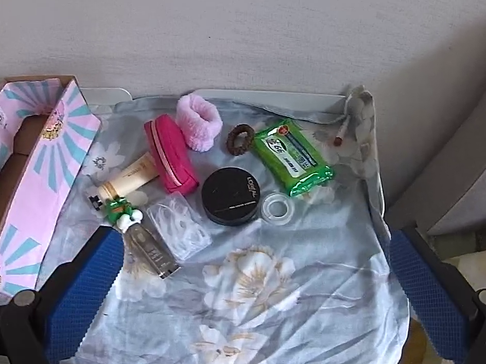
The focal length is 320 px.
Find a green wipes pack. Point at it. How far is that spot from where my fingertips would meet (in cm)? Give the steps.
Where the fingertips would meet: at (258, 224), depth ≈ 12.9 cm
Green wipes pack: at (292, 156), depth ≈ 41.2 cm
Forward = object depth - fingertip depth = 41.2 - 12.9 = 28.3 cm
Right of the fingertips ≈ 4.6 cm
Down from the fingertips ≈ -1.3 cm
Total distance = √(forward² + right² + down²) = √(28.3² + 4.6² + (-1.3)²) = 28.7 cm
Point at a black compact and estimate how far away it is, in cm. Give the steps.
Pixel: (231, 196)
Edges: (201, 197), (260, 197)
Size in the image = 260 - 201 = 59 px
True size ≈ 7.2 cm
Depth = focal length × true size / size in the image = 320 × 7.2 / 59 = 39.1 cm
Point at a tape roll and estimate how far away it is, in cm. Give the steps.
Pixel: (278, 207)
Edges: (261, 209), (293, 209)
Size in the image = 293 - 261 = 32 px
True size ≈ 4.0 cm
Depth = focal length × true size / size in the image = 320 × 4.0 / 32 = 40.0 cm
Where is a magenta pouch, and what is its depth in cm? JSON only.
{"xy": [169, 154], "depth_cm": 36.0}
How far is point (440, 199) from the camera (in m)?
0.490
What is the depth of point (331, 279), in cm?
33.2
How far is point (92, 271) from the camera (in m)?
0.082
